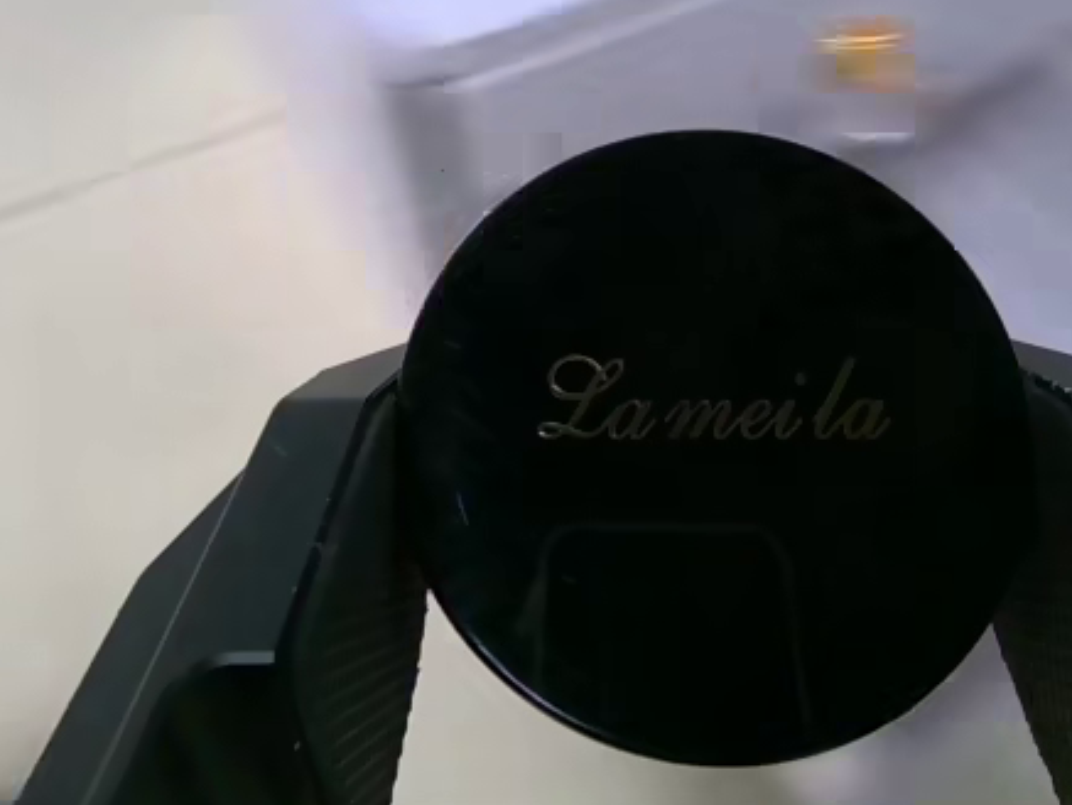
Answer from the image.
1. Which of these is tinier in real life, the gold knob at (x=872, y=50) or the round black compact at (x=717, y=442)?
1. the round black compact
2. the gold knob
2.
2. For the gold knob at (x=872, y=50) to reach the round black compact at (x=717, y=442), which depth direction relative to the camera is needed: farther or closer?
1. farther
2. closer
2.
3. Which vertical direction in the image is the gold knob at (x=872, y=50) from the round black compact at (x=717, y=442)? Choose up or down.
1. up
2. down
1.
